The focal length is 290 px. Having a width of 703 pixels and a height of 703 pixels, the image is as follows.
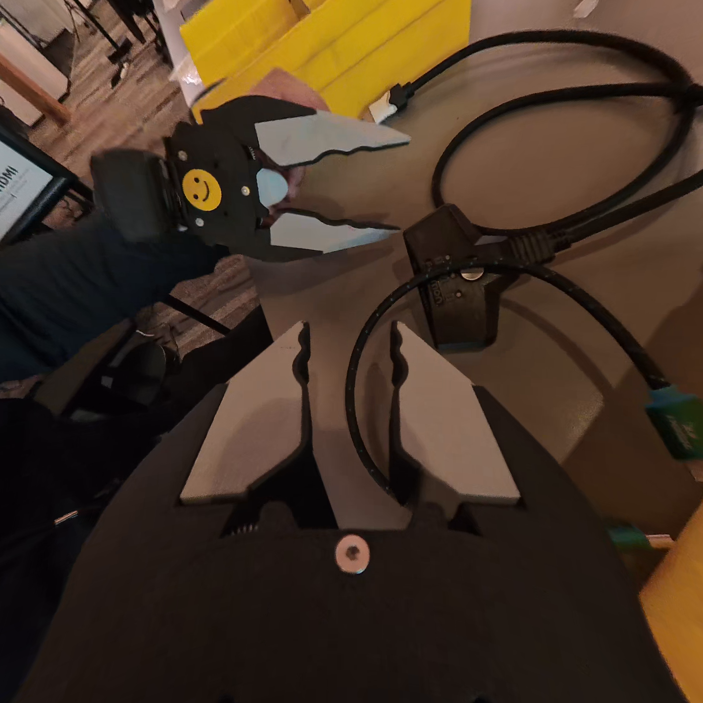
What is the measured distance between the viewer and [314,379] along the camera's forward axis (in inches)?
9.71

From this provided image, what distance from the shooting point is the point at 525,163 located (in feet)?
0.786

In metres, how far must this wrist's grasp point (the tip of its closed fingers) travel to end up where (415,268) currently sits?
0.084

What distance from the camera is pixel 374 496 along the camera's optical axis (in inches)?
7.83

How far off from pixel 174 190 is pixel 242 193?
1.81 inches

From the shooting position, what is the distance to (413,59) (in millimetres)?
298

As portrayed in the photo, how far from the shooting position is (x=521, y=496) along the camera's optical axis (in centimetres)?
6.3

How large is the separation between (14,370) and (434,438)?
47.0 centimetres

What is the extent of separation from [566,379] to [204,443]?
199mm

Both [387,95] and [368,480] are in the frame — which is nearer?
[368,480]

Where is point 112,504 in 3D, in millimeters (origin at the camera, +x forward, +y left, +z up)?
(60, 49, -31)

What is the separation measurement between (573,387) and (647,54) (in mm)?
266

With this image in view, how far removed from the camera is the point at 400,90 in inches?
11.72

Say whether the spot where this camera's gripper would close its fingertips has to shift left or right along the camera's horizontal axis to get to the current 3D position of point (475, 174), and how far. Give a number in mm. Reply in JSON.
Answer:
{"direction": "right", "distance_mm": 107}

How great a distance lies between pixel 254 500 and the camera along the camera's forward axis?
0.207ft

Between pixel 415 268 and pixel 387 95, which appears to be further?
pixel 387 95

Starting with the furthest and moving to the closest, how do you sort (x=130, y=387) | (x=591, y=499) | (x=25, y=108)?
(x=25, y=108)
(x=130, y=387)
(x=591, y=499)

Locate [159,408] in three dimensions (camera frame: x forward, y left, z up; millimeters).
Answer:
(458, 299, -88)

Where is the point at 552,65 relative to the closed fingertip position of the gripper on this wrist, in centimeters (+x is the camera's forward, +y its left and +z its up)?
(10.8, -17.8, 23.9)

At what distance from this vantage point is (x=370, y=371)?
0.756 ft

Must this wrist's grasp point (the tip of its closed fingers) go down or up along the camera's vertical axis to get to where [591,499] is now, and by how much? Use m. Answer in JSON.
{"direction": "down", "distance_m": 0.093}

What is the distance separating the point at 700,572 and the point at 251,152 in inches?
12.25

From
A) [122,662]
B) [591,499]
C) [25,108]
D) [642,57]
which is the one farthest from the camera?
[25,108]

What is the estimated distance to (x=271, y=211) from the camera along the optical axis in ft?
0.809

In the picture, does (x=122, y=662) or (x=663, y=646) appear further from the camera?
(x=663, y=646)

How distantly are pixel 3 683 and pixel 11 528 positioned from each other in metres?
0.105

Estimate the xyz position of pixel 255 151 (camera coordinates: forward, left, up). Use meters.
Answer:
(0.205, 0.066, 0.139)
